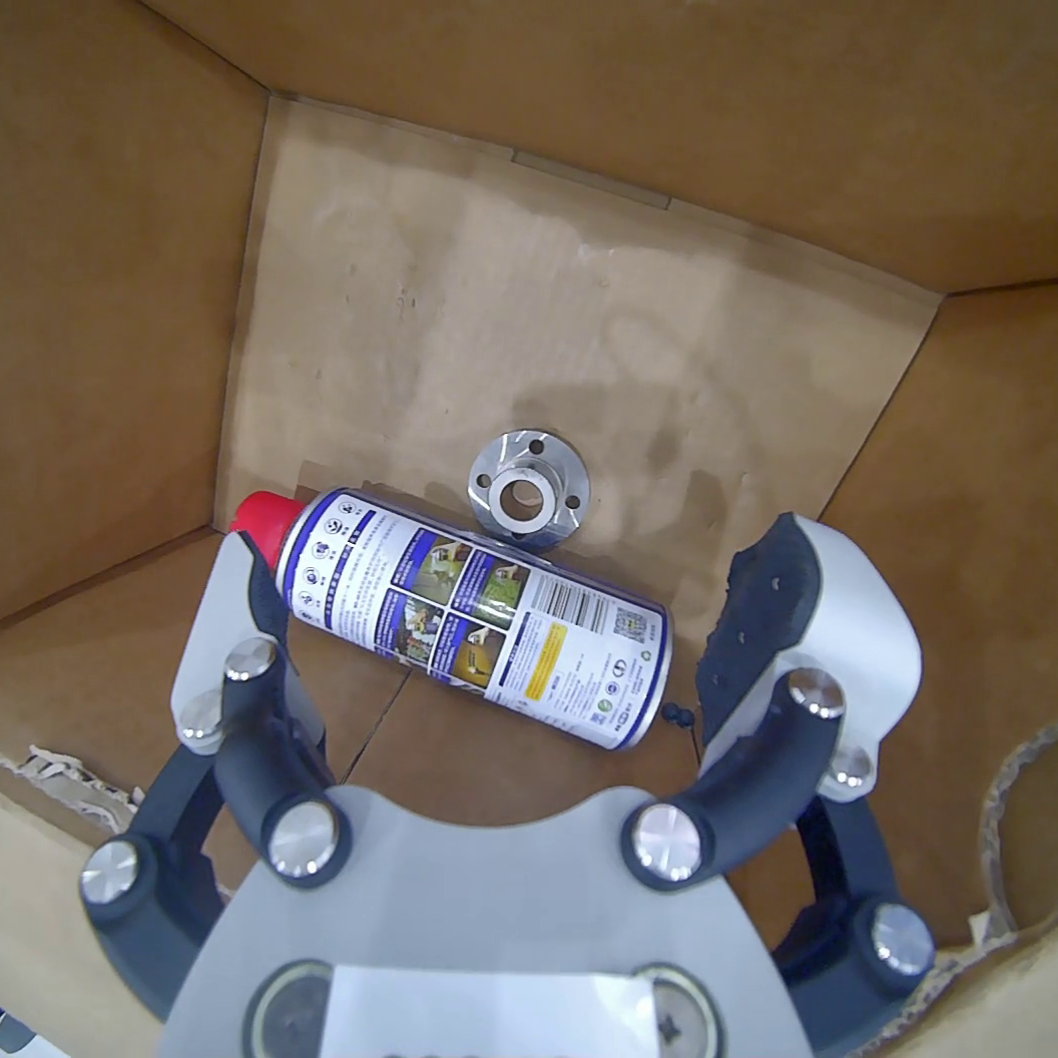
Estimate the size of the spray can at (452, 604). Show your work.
True size: about 15.9 cm
Endpoints: (286, 537), (664, 690)
Size in the image = sqrt((664 - 286)^2 + (690 - 537)^2) = 408 px
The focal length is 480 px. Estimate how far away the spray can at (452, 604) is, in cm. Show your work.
Depth = focal length * true size / size in the image = 480 * 15.9 / 408 = 18.7 cm
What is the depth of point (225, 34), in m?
0.146
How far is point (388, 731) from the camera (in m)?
0.187
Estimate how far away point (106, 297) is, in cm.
16.4
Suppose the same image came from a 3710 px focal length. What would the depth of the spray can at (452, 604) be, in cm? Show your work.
Depth = focal length * true size / size in the image = 3710 * 15.9 / 408 = 144.6 cm
